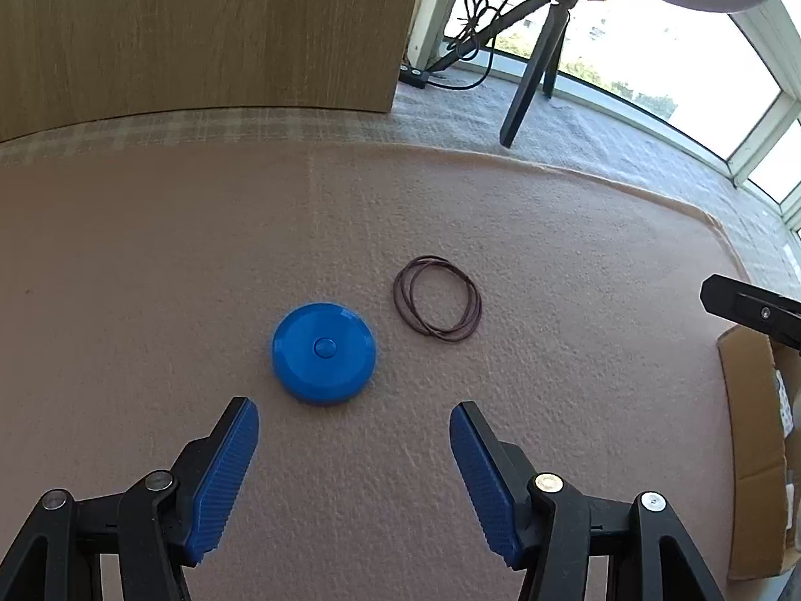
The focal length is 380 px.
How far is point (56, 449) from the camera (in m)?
0.139
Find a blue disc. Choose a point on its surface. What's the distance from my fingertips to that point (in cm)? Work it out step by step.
Where the fingertips would meet: pixel (353, 403), depth ≈ 13.1 cm
Blue disc: pixel (322, 344), depth ≈ 18.0 cm
Forward = object depth - fingertip depth = 18.0 - 13.1 = 4.9 cm
Right of the fingertips ≈ -1.5 cm
Down from the fingertips ≈ -1.6 cm
Total distance = √(forward² + right² + down²) = √(4.9² + (-1.5)² + (-1.6)²) = 5.4 cm
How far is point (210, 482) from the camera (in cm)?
7.5
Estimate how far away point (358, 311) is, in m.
0.207
